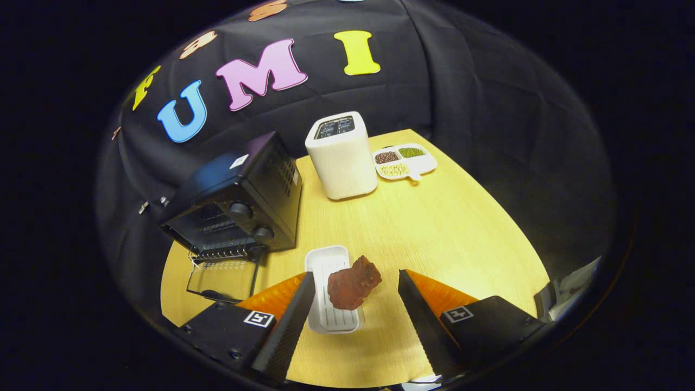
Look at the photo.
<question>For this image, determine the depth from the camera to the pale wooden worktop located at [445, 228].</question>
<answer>I'd estimate 27 centimetres.</answer>
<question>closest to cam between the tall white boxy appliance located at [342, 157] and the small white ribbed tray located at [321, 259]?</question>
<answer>Closer: the small white ribbed tray</answer>
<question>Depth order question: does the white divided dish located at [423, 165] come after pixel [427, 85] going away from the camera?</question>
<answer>No</answer>
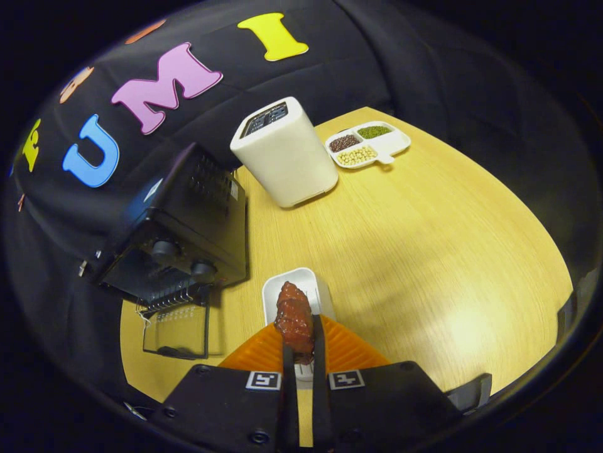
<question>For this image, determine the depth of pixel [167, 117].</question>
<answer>I'd estimate 48 centimetres.</answer>
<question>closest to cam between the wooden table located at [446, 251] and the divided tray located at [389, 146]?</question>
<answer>Closer: the wooden table</answer>
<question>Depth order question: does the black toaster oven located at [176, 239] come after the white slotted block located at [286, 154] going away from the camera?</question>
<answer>No</answer>
